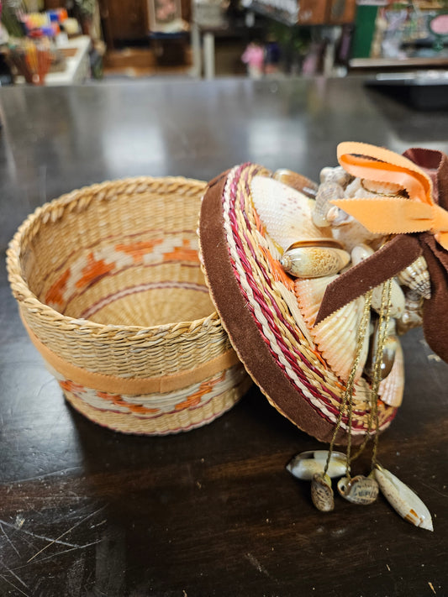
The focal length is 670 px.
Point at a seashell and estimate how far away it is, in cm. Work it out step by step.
Position in the image: (333, 327)
Edges: (308, 279), (359, 377)
Size in pixels = sqrt((359 - 308)^2 + (377 - 279)^2) = 110 px
Actual size ≈ 5.7 cm
Depth = focal length * actual size / size in pixels = 670 * 5.7 / 110 = 34.7 cm
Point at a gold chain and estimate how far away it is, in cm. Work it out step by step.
Position in the image: (350, 385)
Edges: (324, 474), (371, 290)
Size in pixels = sqrt((371 - 324)^2 + (474 - 290)^2) = 190 px
Actual size ≈ 9.9 cm
Depth = focal length * actual size / size in pixels = 670 * 9.9 / 190 = 34.9 cm
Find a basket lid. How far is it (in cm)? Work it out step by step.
Position in the image: (270, 312)
Edges: (209, 184), (338, 441)
Size in pixels = sqrt((338 - 209)^2 + (441 - 184)^2) = 288 px
Actual size ≈ 14.5 cm
Depth = focal length * actual size / size in pixels = 670 * 14.5 / 288 = 33.7 cm
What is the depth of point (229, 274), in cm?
32.9
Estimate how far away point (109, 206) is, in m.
0.503
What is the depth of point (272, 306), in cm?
33.0
